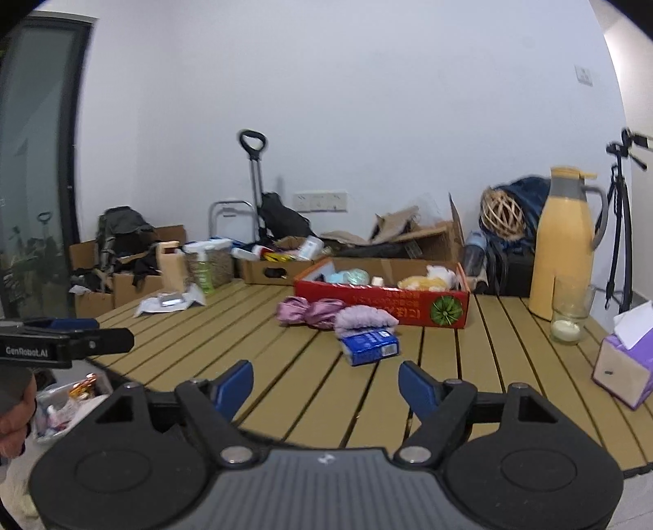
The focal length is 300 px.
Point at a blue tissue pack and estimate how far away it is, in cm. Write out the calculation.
Position in the image: (370, 346)
Edges: (344, 354), (397, 339)
Size in the image = √((397 - 344)² + (354 - 339)²) = 55 px
True size ≈ 8.1 cm
Distance from the camera = focal length · true size / size in the image = 300 · 8.1 / 55 = 44.2 cm
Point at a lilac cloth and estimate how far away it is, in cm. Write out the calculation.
Position in the image: (352, 321)
Edges: (334, 323), (394, 317)
Size in the image = √((394 - 334)² + (323 - 317)²) = 60 px
True size ≈ 10.0 cm
Distance from the camera = focal length · true size / size in the image = 300 · 10.0 / 60 = 50.0 cm
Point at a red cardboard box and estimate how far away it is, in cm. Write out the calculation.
Position in the image: (416, 308)
Edges: (294, 282), (469, 296)
Size in the image = √((469 - 294)² + (296 - 282)²) = 176 px
True size ≈ 32.7 cm
Distance from the camera = focal length · true size / size in the image = 300 · 32.7 / 176 = 55.7 cm
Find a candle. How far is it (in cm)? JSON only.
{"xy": [567, 332], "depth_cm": 40.4}
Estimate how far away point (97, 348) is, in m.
0.249
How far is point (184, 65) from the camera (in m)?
1.299
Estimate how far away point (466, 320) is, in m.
0.504
